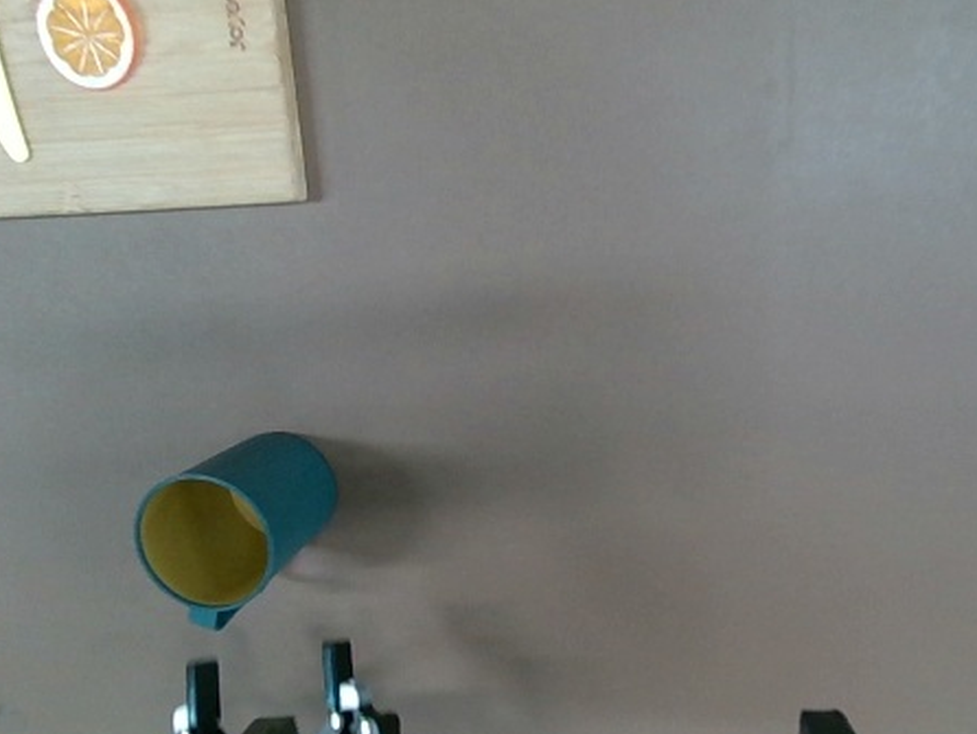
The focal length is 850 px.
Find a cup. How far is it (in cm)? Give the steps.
Location: (220, 526)
Opposite edges: (159, 587), (305, 441)
Apparent size = √((305 - 159)² + (587 - 441)²) = 206 px
Physical size ≈ 11.8 cm
Depth = focal length × physical size / apparent size = 850 × 11.8 / 206 = 48.7 cm
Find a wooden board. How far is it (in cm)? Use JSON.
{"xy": [200, 130], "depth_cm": 48.9}
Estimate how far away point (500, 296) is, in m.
0.51
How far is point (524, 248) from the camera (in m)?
0.50
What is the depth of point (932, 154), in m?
0.47
